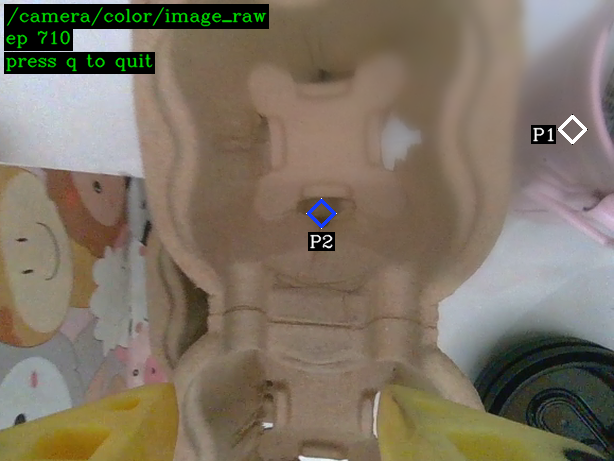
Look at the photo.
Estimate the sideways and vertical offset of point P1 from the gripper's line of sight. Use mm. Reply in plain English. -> To aim the arm at point P1, jog it 93 mm right and 49 mm up.
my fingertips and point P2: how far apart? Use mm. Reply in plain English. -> The distance from the fingertips to point P2 is 89 mm.
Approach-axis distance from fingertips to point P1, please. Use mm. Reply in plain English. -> Only counting the approach direction, point P1 is forward of the fingertip plane by 67 mm.
